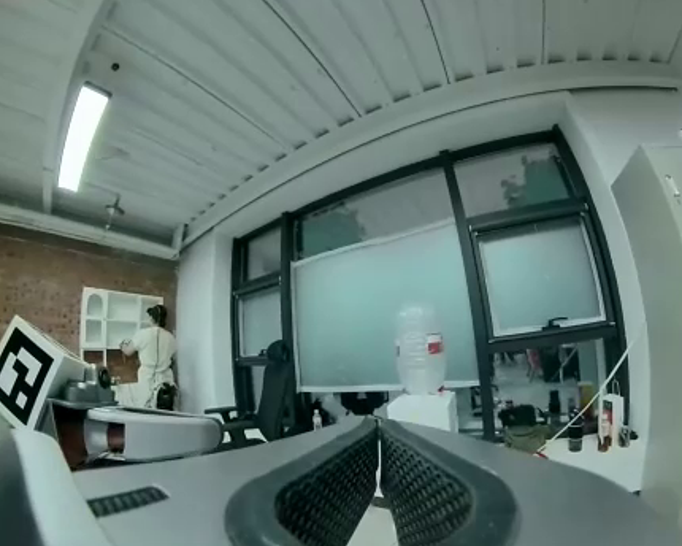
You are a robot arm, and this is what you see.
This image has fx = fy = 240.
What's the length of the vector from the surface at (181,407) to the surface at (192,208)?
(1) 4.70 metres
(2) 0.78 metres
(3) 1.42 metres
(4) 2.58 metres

4

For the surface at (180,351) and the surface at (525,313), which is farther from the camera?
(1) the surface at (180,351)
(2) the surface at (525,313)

1

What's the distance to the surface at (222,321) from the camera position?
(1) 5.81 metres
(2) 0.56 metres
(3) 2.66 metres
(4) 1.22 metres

3

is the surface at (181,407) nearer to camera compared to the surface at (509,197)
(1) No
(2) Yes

1

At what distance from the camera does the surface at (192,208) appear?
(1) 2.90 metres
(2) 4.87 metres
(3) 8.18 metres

1

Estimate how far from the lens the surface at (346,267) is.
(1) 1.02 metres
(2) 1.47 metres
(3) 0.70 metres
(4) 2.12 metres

4

